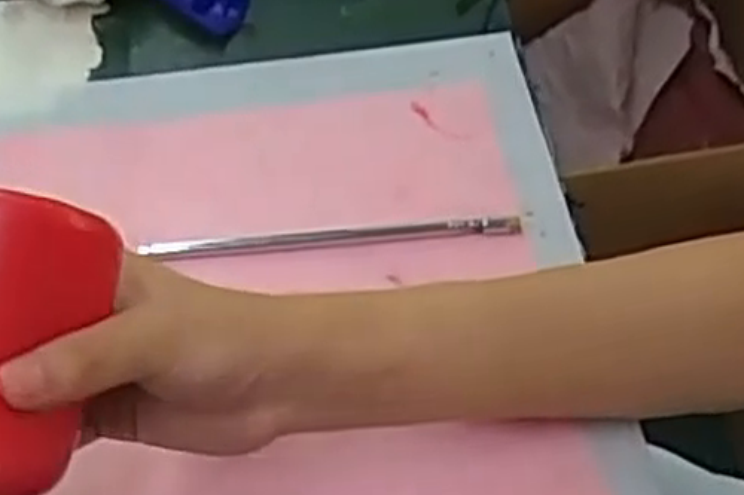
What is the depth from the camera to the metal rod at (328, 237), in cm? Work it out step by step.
Edges: (138, 254), (521, 225)
Actual size across the line of sight ≈ 18.3 cm
Size in pixels = √((521 - 138)² + (254 - 225)²) = 384 px
Focal length ≈ 1090 px
Distance = focal length · actual size / size in pixels = 1090 · 18.3 / 384 = 51.9 cm
